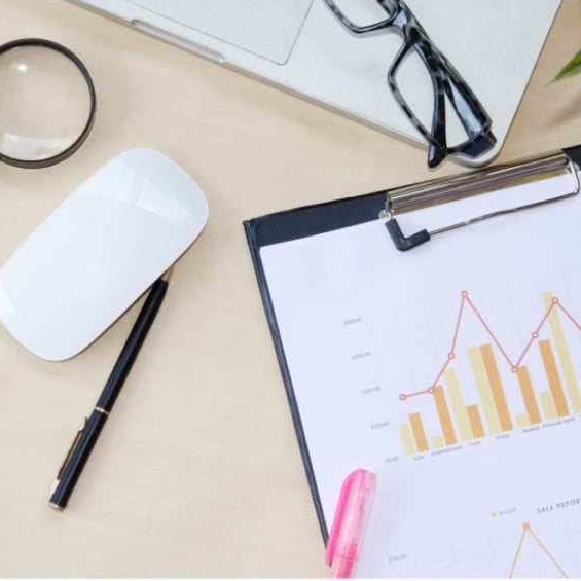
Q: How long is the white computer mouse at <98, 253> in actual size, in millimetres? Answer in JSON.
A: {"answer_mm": 110}
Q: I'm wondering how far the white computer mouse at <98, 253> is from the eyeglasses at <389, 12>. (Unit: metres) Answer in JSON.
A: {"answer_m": 0.178}
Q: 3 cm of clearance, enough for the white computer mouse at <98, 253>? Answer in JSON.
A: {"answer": false}
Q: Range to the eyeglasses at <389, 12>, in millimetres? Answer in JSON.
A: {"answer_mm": 723}
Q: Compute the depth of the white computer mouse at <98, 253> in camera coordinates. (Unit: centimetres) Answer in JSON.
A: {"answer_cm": 70.7}
